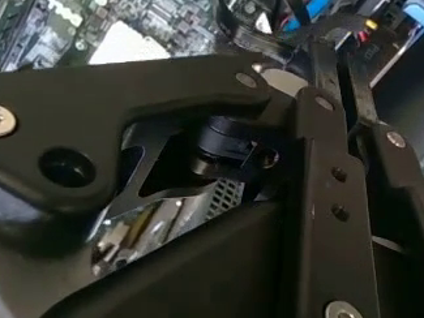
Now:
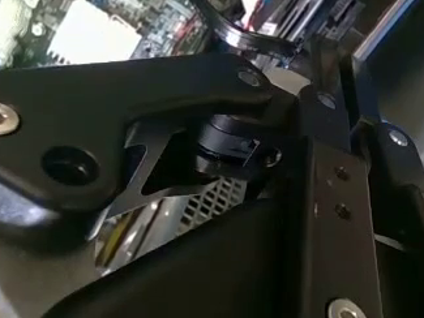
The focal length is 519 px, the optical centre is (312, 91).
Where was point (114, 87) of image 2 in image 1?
on the gripper
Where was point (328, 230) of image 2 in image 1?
on the gripper
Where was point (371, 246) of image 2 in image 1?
on the gripper
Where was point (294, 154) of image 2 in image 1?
on the gripper
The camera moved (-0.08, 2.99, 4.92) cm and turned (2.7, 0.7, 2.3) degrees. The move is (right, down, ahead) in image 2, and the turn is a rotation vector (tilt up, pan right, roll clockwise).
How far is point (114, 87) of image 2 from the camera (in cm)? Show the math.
Match in image 1: it moves with the camera, so can't triangulate
Depth by eye ≈ 8.9 cm
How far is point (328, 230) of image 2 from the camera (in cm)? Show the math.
Match in image 1: it moves with the camera, so can't triangulate
Depth by eye ≈ 7.9 cm
